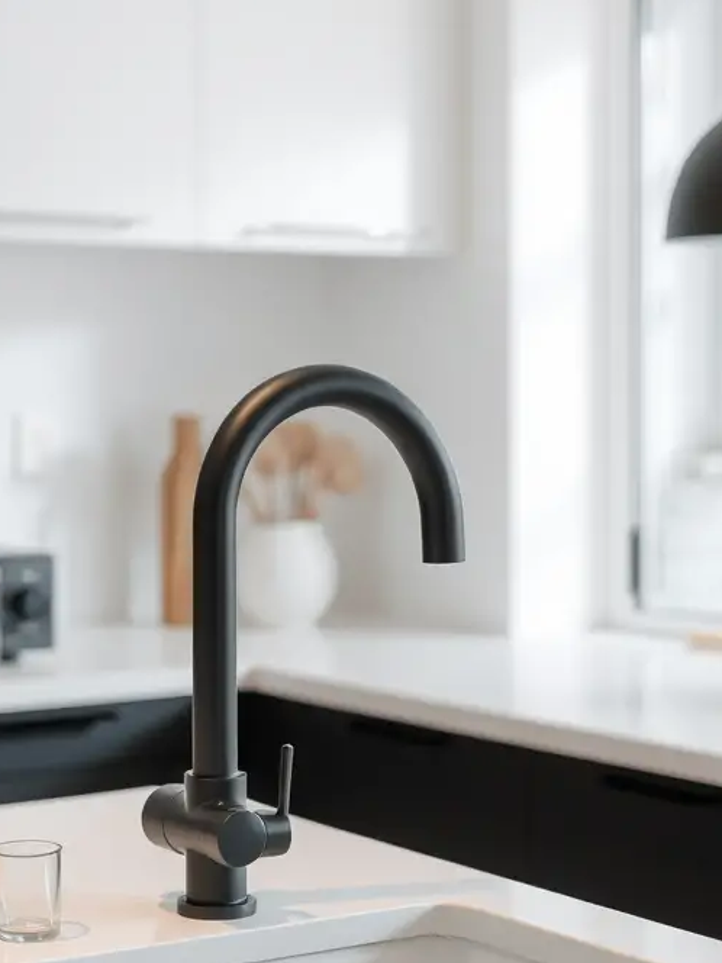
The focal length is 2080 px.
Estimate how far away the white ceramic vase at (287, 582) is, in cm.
385.5
